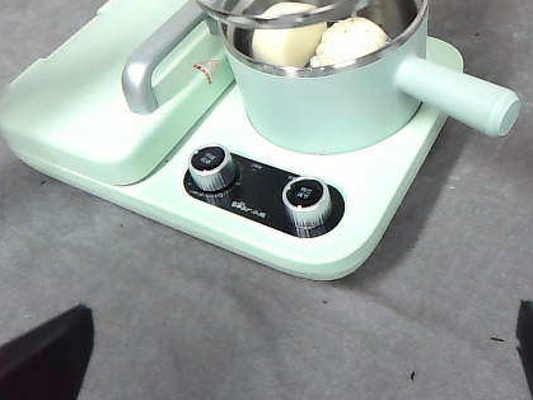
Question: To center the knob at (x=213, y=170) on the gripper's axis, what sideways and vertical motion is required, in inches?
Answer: left: 2.7 and down: 2.8

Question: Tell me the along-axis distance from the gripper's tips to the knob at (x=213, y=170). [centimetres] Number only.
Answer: 29.7

